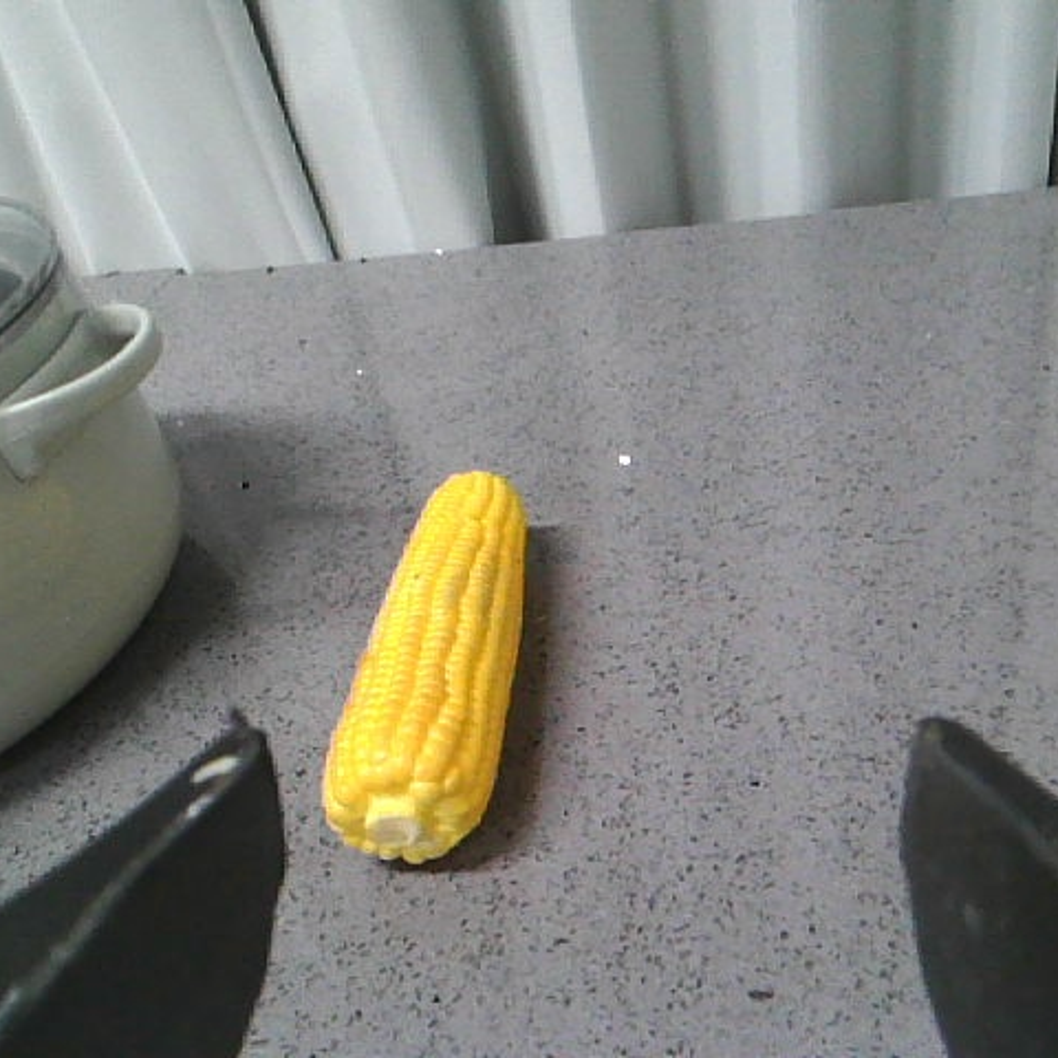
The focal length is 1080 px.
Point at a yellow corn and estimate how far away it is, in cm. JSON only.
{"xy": [413, 754], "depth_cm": 29.6}
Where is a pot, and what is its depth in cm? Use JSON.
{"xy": [27, 490], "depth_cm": 35.3}
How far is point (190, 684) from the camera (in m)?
0.405
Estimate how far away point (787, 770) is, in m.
0.329
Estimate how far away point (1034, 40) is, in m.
0.596
